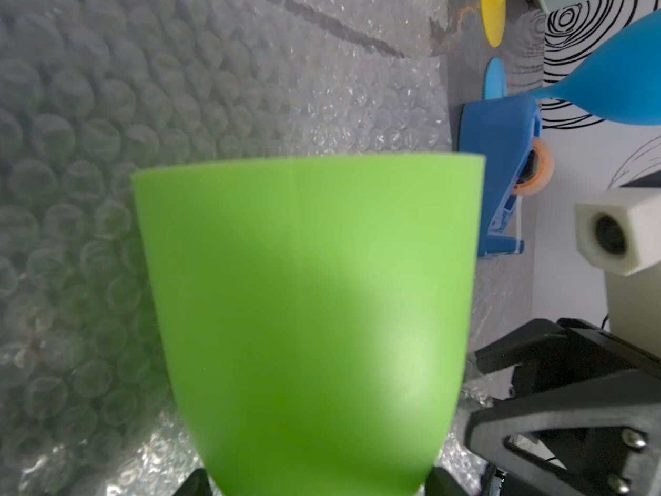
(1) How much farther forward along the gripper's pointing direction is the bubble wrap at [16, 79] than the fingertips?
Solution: 2.5 cm.
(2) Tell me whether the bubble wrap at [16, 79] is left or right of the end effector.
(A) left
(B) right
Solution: A
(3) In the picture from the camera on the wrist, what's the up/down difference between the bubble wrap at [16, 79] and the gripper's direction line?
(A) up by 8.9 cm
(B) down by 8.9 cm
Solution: A
